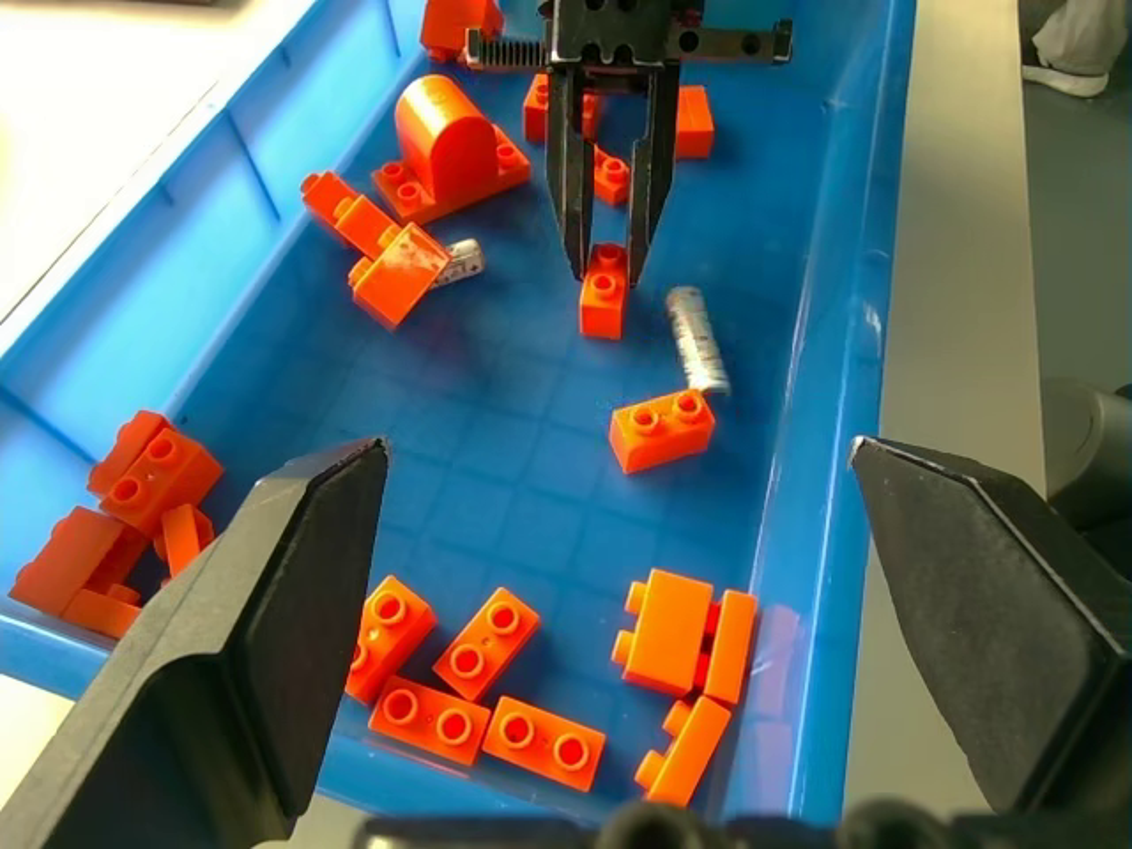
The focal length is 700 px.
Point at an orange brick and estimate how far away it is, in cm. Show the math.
Pixel: (527, 738)
Opposite edges: (491, 722), (596, 764)
Span in pixels = sqrt((596 - 491)^2 + (764 - 722)^2) = 113 px
Actual span: about 2.8 cm
Depth = focal length * actual span / span in pixels = 700 * 2.8 / 113 = 17.3 cm
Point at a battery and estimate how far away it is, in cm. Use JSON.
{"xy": [701, 361], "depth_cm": 23.6}
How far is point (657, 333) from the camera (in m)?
0.253
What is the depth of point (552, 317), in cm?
25.5
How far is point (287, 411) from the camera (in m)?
0.233
